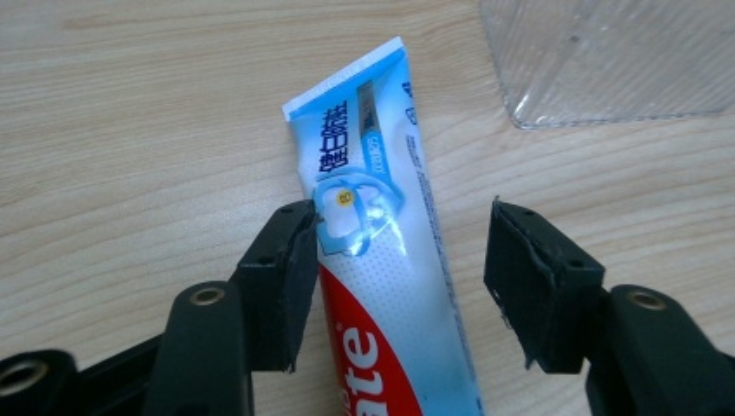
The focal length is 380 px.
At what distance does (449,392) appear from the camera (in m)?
0.100

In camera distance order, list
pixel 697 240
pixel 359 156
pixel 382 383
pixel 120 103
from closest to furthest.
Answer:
pixel 382 383 → pixel 359 156 → pixel 697 240 → pixel 120 103

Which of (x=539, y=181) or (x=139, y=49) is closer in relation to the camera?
(x=539, y=181)

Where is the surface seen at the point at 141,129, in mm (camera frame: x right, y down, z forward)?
(-100, -35, 164)

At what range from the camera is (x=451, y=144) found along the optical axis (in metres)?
0.163

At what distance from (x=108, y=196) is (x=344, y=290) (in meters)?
0.112

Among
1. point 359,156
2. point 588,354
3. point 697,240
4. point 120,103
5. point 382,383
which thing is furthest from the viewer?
point 120,103

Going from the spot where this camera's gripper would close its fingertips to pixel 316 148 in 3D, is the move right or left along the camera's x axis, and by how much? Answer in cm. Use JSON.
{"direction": "left", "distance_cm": 2.8}

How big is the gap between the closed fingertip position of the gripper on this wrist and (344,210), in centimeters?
1.9

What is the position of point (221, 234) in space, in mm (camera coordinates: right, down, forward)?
(-58, 10, 148)

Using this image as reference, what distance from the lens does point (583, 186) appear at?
0.156 metres

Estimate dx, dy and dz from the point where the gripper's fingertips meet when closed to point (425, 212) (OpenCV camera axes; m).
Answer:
(0.009, -0.006, 0.010)

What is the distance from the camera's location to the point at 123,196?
15.3cm

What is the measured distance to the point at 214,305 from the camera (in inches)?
2.55

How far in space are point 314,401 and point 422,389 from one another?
0.047m

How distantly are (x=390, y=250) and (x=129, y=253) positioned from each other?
0.343ft

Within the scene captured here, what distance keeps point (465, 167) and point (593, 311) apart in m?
0.096

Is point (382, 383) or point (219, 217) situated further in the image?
point (219, 217)

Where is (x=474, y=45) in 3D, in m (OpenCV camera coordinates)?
(0.052, -0.079, 0.183)

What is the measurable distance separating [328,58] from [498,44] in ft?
0.259

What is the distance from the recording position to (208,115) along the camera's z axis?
16.7 cm

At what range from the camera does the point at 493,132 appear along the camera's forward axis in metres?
0.165

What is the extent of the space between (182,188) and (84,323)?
0.197 ft

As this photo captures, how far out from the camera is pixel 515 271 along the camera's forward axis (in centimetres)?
8.6

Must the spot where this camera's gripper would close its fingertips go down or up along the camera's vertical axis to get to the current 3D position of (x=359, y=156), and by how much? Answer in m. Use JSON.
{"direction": "up", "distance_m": 0.024}

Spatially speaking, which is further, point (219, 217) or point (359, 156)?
point (219, 217)

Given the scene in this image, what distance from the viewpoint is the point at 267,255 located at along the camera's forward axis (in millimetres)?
75
